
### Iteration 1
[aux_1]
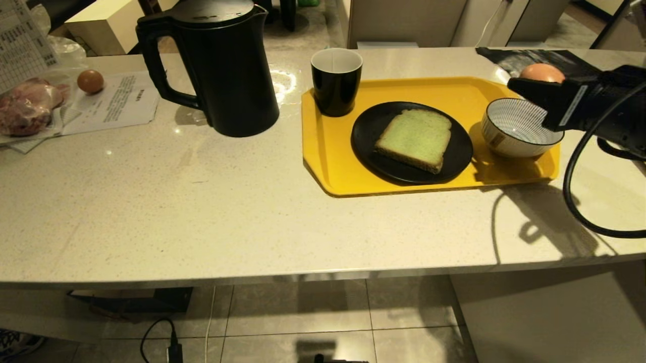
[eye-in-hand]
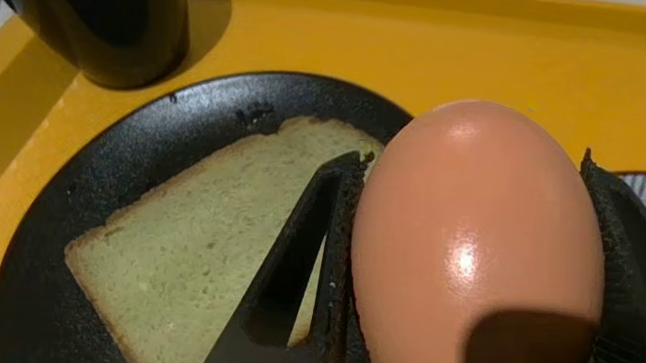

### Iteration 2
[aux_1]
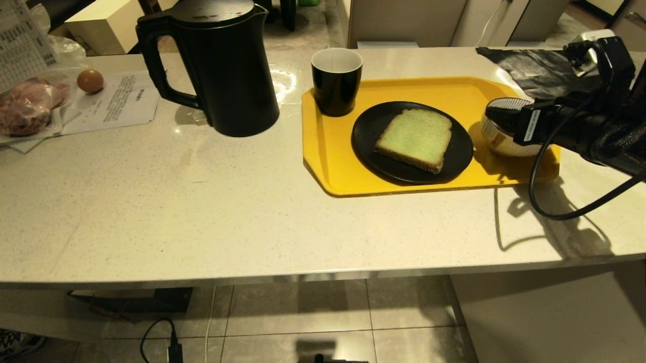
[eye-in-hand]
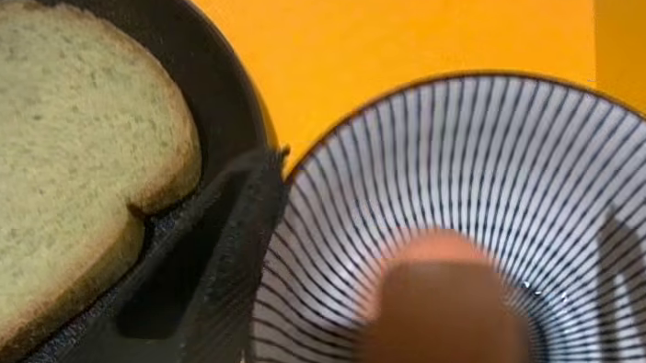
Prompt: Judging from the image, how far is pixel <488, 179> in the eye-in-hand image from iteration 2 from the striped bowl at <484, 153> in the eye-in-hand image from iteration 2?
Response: 0.8 cm

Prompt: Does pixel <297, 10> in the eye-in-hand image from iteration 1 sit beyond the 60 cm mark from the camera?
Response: no


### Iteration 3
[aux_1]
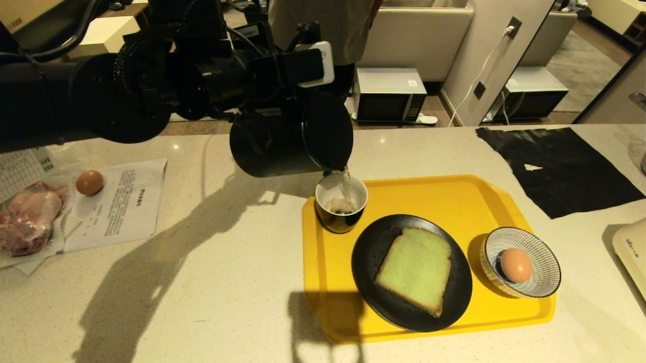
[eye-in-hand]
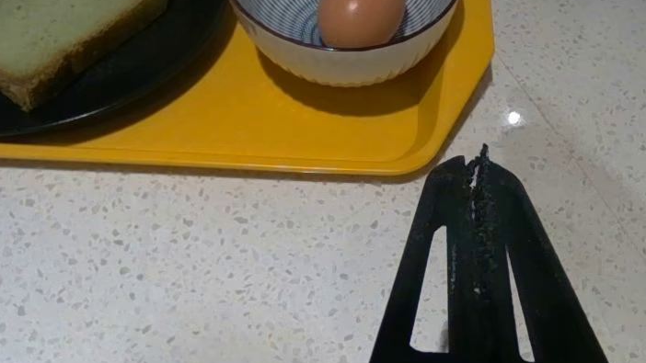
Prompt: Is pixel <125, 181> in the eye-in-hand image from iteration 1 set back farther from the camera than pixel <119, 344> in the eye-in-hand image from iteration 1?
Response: yes

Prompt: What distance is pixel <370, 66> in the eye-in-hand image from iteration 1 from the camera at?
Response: 33.1 cm

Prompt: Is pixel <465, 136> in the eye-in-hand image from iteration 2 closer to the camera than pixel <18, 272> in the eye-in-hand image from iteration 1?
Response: yes

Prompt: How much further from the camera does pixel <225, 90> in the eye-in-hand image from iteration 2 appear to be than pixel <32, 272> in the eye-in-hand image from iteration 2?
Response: 3.0 cm

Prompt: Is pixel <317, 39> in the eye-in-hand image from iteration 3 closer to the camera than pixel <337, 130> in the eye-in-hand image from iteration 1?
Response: no

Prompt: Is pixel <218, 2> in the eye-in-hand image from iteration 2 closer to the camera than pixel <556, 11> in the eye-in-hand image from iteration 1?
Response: yes

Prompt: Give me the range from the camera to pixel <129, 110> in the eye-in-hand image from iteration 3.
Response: 32.5 cm

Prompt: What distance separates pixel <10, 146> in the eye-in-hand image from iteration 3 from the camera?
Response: 30.5 cm

